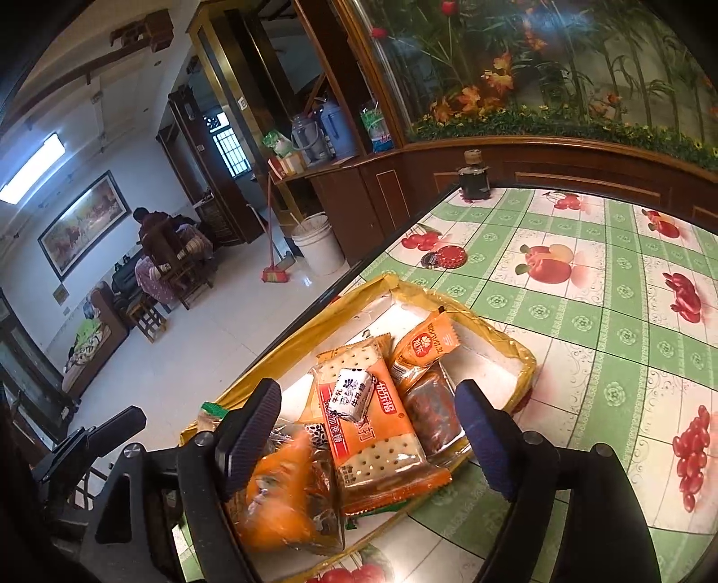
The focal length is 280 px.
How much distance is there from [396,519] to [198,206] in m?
4.686

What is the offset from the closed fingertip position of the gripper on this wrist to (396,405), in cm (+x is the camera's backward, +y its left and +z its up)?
(-3.6, -1.8, -2.4)

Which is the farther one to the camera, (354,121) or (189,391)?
(189,391)

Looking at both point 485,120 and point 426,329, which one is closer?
point 426,329

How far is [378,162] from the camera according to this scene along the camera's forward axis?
125.7 centimetres

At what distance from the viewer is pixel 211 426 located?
173 millimetres

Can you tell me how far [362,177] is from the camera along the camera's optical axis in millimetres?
1307

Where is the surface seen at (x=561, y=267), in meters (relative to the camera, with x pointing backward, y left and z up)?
(-0.270, -0.235, 0.049)

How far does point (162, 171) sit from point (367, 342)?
510.3 cm

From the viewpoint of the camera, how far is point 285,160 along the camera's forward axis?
64.14 inches

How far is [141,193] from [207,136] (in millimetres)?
1769

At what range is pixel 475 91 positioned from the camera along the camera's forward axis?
2.655ft

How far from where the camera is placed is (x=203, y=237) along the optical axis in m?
2.832

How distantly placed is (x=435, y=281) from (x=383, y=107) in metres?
1.208

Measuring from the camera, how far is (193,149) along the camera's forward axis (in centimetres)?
253.9

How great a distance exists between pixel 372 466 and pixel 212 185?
3.796 m

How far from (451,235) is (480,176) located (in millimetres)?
156

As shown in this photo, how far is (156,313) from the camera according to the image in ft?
8.516

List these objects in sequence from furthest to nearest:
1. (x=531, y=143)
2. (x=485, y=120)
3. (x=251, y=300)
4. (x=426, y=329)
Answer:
(x=251, y=300) > (x=485, y=120) > (x=531, y=143) > (x=426, y=329)

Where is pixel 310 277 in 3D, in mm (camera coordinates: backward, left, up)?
(-2074, 428, 242)

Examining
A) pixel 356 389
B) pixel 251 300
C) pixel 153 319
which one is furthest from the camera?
pixel 153 319

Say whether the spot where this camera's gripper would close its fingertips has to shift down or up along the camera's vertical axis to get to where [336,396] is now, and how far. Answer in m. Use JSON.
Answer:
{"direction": "down", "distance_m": 0.019}

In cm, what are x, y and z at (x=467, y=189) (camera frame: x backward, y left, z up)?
(-46.4, -19.1, 22.7)

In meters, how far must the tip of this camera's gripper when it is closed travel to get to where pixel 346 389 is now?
0.047

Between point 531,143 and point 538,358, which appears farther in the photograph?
point 531,143

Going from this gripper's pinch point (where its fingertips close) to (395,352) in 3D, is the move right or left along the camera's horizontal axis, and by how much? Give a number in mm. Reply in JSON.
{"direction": "right", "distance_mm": 21}

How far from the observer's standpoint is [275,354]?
263 mm
